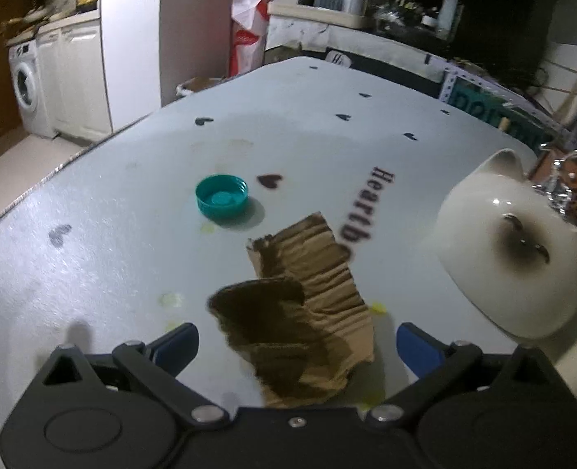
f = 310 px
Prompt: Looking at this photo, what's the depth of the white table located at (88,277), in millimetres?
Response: Approx. 204mm

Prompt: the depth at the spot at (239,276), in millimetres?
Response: Approx. 225mm

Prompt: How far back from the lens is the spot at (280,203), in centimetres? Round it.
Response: Approx. 29cm

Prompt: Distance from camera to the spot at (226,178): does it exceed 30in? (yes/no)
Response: No

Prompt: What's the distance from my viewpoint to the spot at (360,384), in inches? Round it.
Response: Approx. 7in

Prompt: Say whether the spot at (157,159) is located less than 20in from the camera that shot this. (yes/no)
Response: Yes

